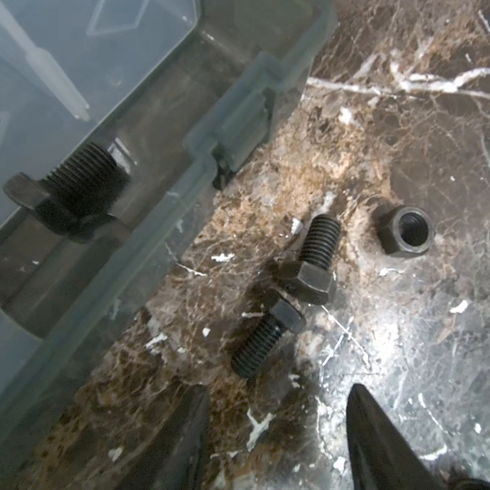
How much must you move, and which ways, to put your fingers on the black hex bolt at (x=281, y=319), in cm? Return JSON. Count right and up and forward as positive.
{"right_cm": 0.2, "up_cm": 1.8, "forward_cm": 1.7}
